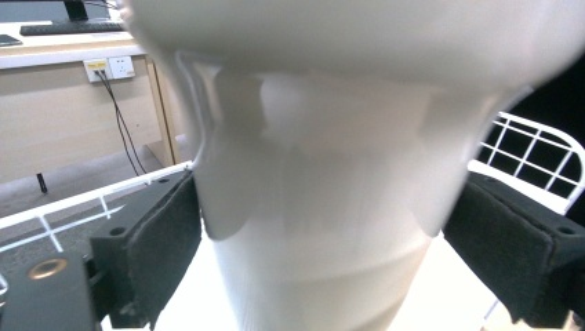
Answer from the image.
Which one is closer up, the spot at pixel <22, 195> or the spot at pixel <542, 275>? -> The spot at pixel <542, 275>.
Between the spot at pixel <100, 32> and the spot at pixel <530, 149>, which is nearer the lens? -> The spot at pixel <530, 149>.
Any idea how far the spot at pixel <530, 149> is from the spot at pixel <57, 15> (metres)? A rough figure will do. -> 2.1 m.
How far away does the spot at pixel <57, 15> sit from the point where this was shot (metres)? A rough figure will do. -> 1.5 m.
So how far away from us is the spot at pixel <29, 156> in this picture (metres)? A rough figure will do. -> 1.3 m.
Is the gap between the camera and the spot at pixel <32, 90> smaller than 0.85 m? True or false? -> False.
